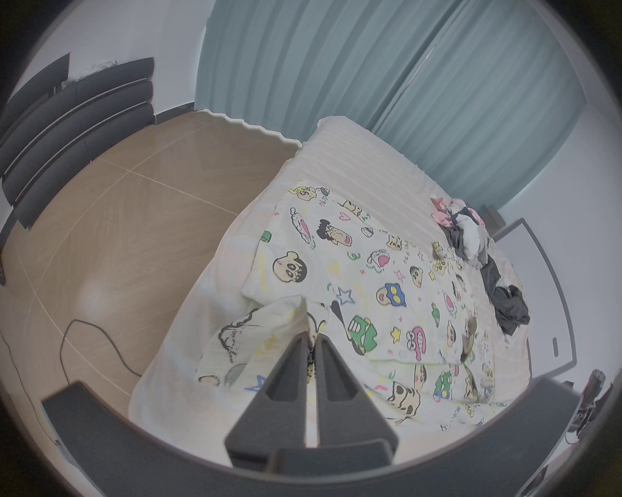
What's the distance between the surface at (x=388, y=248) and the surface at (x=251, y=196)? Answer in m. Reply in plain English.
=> I'd say 0.740m.
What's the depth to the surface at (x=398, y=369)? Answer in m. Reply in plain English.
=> It's about 0.170m away.
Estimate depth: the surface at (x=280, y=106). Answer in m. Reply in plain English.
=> 1.119m or so.
